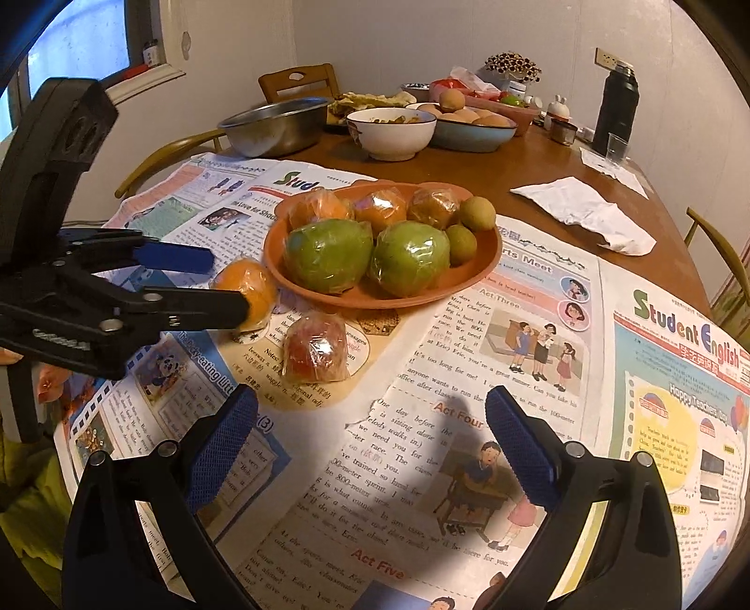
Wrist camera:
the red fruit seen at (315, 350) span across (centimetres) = 3.1
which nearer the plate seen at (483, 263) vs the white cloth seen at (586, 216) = plate
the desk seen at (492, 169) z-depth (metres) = 0.323
